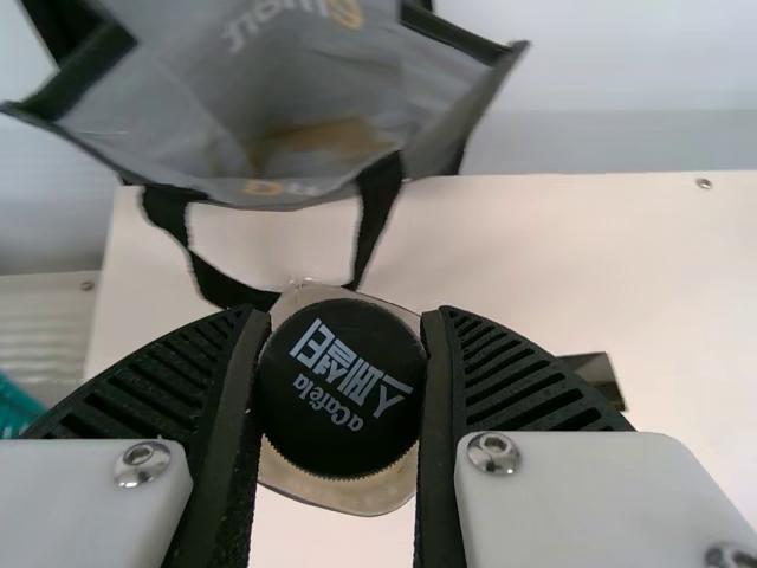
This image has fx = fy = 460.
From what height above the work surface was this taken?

The camera is at 356 mm.

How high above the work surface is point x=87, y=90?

It's 174 mm up.

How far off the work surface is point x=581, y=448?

It's 286 mm up.

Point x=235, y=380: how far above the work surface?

It's 262 mm up.

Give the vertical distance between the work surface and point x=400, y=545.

It's 0 mm up.

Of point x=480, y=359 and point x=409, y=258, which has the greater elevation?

Point x=480, y=359 is higher.

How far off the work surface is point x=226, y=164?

Its height is 25 mm.

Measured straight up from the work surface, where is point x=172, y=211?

It's 160 mm up.

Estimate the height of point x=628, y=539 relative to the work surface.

Its height is 294 mm.

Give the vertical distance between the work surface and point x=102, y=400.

Its height is 266 mm.

